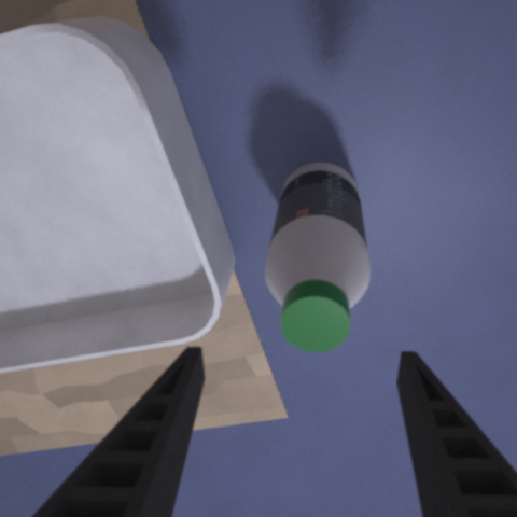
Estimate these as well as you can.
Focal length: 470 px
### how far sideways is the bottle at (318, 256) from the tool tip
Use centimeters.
Should be 0.7 centimeters right.

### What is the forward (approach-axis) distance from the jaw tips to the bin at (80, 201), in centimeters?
About 17.3 centimeters.

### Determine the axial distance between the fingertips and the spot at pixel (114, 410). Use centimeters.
18.4 centimeters forward.

